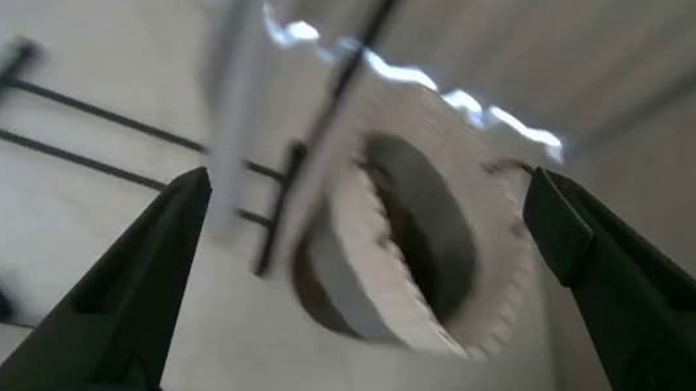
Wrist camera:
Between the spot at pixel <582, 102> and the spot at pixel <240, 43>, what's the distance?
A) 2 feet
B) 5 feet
B) 5 feet
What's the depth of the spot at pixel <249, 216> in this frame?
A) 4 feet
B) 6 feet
A) 4 feet
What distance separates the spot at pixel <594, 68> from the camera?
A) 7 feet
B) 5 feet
B) 5 feet
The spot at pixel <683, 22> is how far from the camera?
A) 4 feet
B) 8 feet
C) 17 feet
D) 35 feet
A) 4 feet
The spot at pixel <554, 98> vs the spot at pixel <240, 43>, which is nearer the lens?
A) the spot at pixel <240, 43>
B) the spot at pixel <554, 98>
A) the spot at pixel <240, 43>
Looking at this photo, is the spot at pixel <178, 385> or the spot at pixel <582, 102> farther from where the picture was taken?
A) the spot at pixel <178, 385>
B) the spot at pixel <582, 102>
B) the spot at pixel <582, 102>
